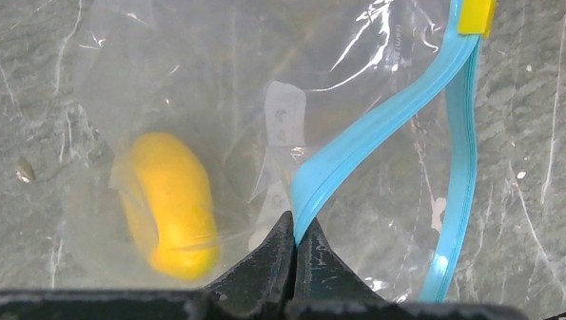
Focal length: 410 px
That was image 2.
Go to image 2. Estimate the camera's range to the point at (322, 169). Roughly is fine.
Roughly 0.13 metres
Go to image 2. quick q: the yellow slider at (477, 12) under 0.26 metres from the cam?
Yes
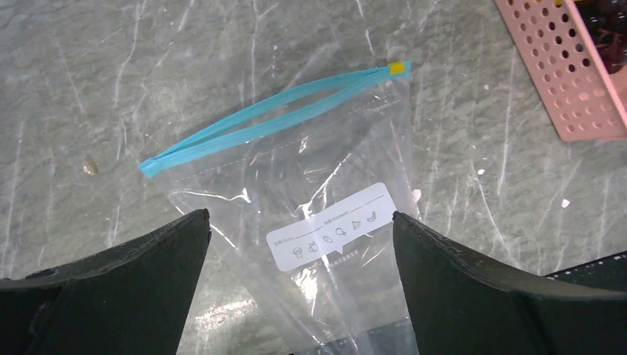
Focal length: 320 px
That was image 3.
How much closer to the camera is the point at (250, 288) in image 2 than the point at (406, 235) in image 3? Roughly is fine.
0.05 metres
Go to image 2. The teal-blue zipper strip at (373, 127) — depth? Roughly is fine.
Roughly 0.13 metres
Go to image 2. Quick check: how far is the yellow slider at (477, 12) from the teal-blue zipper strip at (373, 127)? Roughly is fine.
Roughly 0.05 metres
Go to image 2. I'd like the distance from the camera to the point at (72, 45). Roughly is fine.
Roughly 0.35 metres
